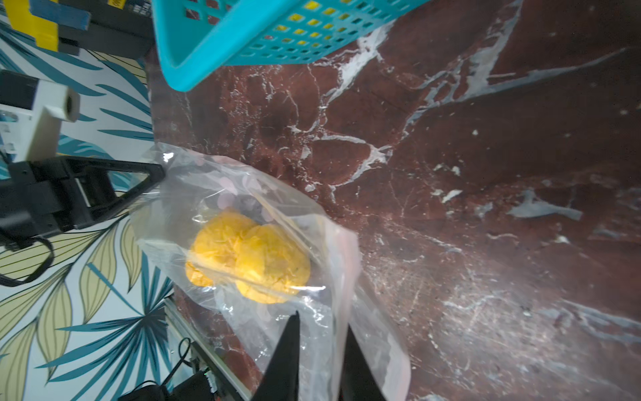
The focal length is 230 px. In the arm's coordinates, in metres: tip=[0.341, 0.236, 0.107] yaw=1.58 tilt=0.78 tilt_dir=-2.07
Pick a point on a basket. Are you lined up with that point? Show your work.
Basket: pixel (210, 34)
Spot straight below the gripper: (401, 260)
Error right in the picture ≈ -0.049 m
Error up in the picture ≈ 0.117 m
Picture right, in the arm's axes = (cos(yaw), sin(yaw)) = (cos(1.58), sin(1.58)) = (-0.009, 1.000)
Picture up, in the arm's axes = (-sin(yaw), cos(yaw)) = (-1.000, -0.009)
Move = error right × picture right + error up × picture up = -0.049 × (-0.009, 1.000) + 0.117 × (-1.000, -0.009) = (-0.117, -0.050) m
Goal = tip + move = (0.341, 0.236) + (-0.117, -0.050) = (0.224, 0.186) m
Length of the move = √((-0.117)² + (-0.050)²) = 0.127 m
Lined up (within 0.02 m)? 0.127 ≥ 0.02, so no
